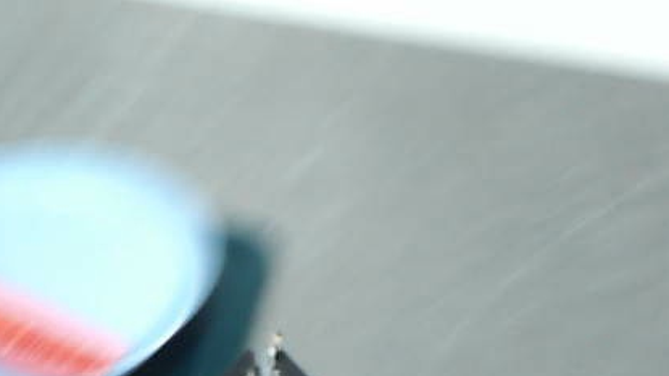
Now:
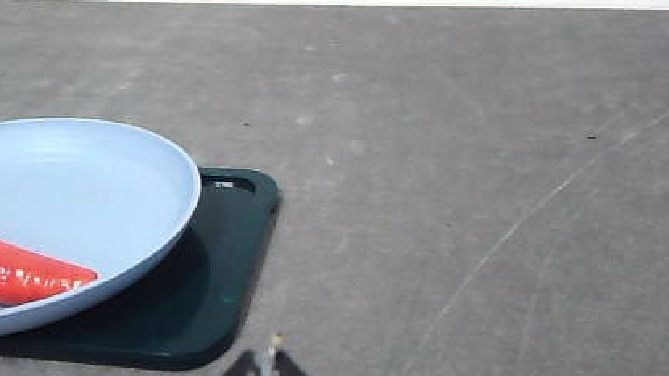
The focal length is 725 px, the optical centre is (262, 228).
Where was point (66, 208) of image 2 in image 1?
[84, 259]
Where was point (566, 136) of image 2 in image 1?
[538, 212]
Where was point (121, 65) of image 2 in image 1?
[129, 75]
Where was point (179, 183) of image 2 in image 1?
[191, 250]
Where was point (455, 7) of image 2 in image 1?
[451, 34]
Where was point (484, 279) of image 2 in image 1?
[452, 370]
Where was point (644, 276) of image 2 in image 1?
out of view
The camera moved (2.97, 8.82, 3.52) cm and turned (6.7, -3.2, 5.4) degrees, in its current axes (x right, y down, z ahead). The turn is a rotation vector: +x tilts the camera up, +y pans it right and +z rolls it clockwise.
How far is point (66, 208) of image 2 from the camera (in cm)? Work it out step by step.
Same point in image 1: (84, 259)
Lens distortion: small
With the camera's turn undone = (84, 259) rotated by (-6.7, 3.2, -5.4) degrees = (132, 359)
Parallax in y = 359 − 208 = 151 px
Pixels from centre = 359 − 228 = 131 px
Depth = (focal length × move down − pixels from centre × move ahead) / parallax = (725 × 8.82 − 131 × 3.52) / 151 = (6394.5 − 461.12) / 151 = 5933.38 / 151 = 39.3 cm
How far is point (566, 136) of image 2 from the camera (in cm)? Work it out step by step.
Same point in image 1: (538, 212)
Lens distortion: small
With the camera's turn undone = (538, 212) rotated by (-6.7, 3.2, -5.4) degrees = (587, 269)
Parallax in y = 269 − 136 = 133 px
Pixels from centre = 269 − 228 = 41 px
Depth = (focal length × move down − pixels from centre × move ahead) / parallax = (725 × 8.82 − 41 × 3.52) / 133 = (6394.5 − 144.32) / 133 = 6250.18 / 133 = 47.0 cm
